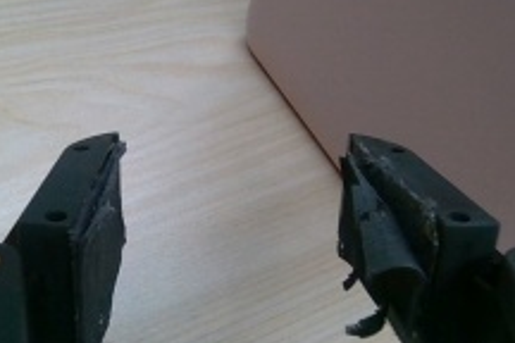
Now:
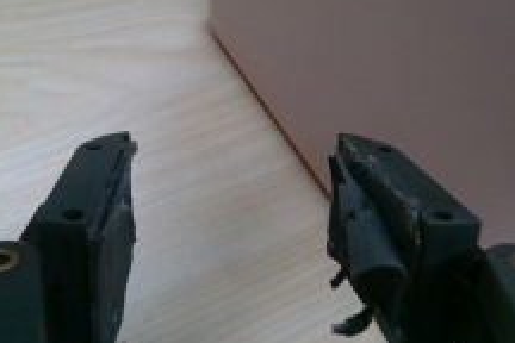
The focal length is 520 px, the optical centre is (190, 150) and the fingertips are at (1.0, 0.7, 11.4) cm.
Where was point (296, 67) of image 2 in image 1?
[333, 82]
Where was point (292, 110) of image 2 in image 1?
[327, 123]
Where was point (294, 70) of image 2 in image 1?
[330, 84]
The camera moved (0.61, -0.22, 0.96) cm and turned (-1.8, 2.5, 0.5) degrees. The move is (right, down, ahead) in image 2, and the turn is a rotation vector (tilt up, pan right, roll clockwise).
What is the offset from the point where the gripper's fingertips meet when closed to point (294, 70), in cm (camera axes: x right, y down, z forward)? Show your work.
Same point in image 1: (330, 84)
Lens distortion: small
Corrected for the turn = (330, 84) rotated by (1.8, -2.5, -0.5) degrees = (306, 67)
Disparity in x = 306 - 294 = 12 px
Pixels from centre = 306 - 190 = 116 px
Depth = (focal length * move right - pixels from centre * move ahead) / disparity = (520 * 0.61 - 116 * 0.96) / 12 = (317.2 - 111.36) / 12 = 205.84 / 12 = 17.2 cm
Right of the camera = (x - centre x) * depth / focal length = (294 - 190) * 17.2 / 520 = 3.4 cm
Down from the camera = (y - centre y) * depth / focal length = (70 - 150) * 17.2 / 520 = -2.6 cm
From the fingertips = (right, down, depth) - fingertips = (3.4, -2.6, 17.2) - (1.0, 0.7, 11.4) = (2.4, -3.3, 5.8) cm
Is that point where the fingertips would close? no
